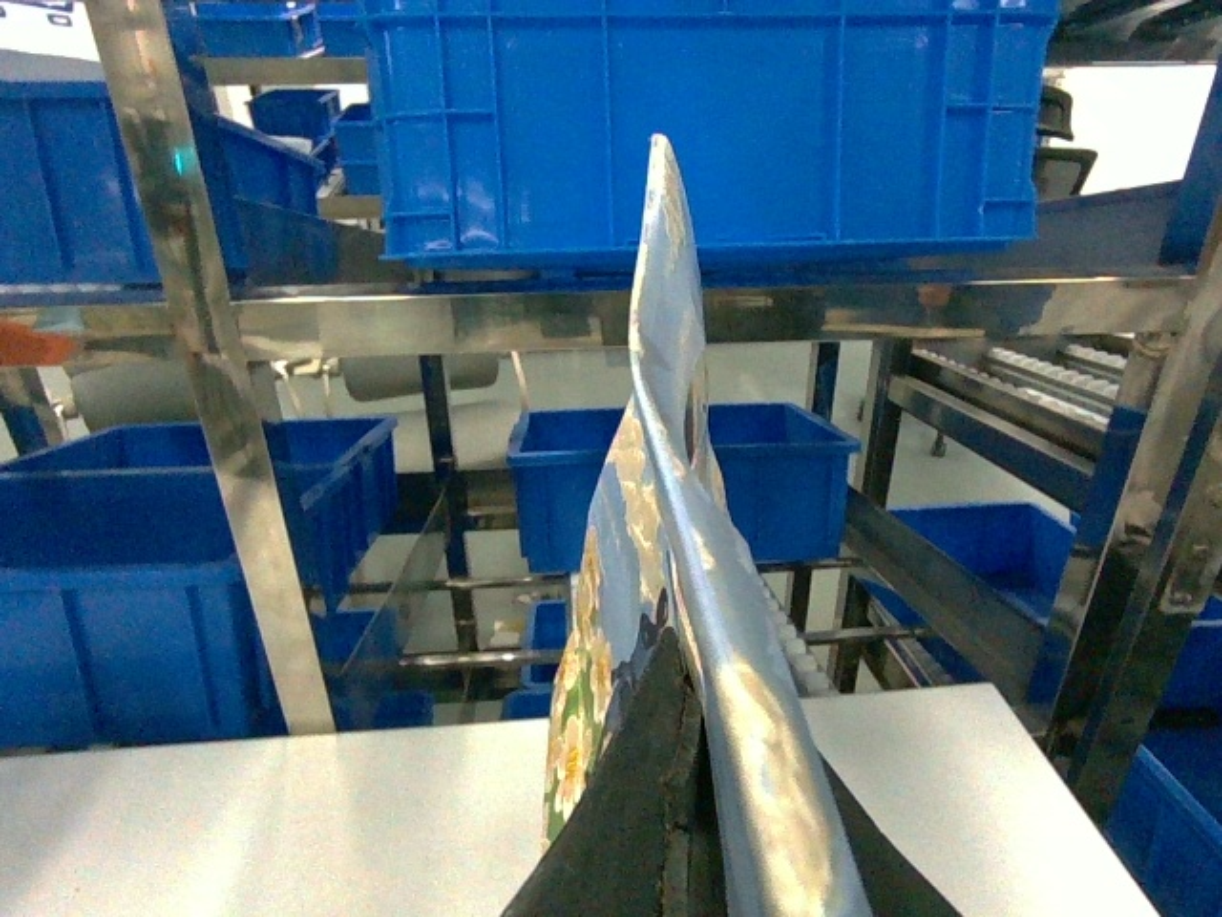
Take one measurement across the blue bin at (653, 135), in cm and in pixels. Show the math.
Actual size ≈ 39.6 cm
Endpoints: (382, 135), (1033, 135)
Apparent size = 1033 - 382 = 651 px
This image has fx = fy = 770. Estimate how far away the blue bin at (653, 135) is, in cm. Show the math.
Distance = focal length · actual size / apparent size = 770 · 39.6 / 651 = 46.8 cm
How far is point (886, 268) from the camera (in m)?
0.521
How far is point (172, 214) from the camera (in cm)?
43.3
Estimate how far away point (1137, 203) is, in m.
0.585
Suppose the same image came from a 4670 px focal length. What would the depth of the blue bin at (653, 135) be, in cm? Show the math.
Distance = focal length · actual size / apparent size = 4670 · 39.6 / 651 = 284.1 cm
